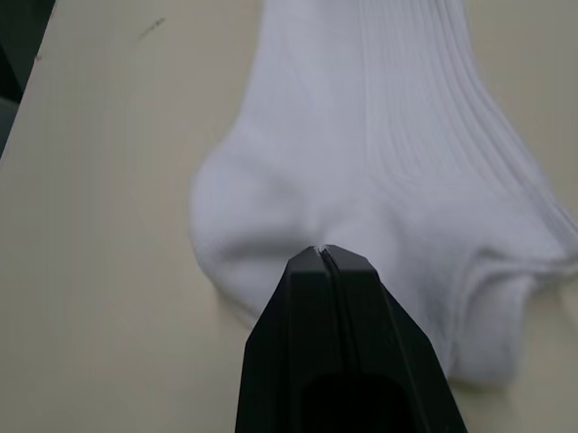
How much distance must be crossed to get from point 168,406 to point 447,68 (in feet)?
0.466

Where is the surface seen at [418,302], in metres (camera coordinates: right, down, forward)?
(0.033, 0.022, 0.096)

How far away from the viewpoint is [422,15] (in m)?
0.155

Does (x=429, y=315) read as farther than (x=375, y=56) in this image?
No

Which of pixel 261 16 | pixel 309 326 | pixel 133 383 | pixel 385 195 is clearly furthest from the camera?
pixel 261 16

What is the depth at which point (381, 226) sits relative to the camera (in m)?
0.110

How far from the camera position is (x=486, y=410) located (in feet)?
0.289

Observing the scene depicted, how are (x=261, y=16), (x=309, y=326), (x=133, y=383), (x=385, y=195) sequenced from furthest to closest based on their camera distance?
(x=261, y=16), (x=385, y=195), (x=133, y=383), (x=309, y=326)

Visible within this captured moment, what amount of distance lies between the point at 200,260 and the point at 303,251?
0.028 m

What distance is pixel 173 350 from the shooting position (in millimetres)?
95

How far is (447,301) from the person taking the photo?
9.5 centimetres

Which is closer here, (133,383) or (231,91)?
(133,383)

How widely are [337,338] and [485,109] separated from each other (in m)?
0.107

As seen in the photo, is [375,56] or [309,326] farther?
[375,56]

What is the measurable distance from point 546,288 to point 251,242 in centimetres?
7.8

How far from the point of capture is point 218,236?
0.104 metres

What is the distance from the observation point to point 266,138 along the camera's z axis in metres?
0.127

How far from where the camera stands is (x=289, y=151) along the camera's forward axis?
0.124m

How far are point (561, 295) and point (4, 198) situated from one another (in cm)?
16.1

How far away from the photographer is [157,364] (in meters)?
0.094

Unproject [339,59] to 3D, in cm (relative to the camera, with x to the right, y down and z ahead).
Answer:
(1.9, -5.8, 14.2)

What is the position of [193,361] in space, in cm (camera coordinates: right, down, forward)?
(-2.4, 3.6, 9.4)

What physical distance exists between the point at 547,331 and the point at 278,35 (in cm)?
13.3
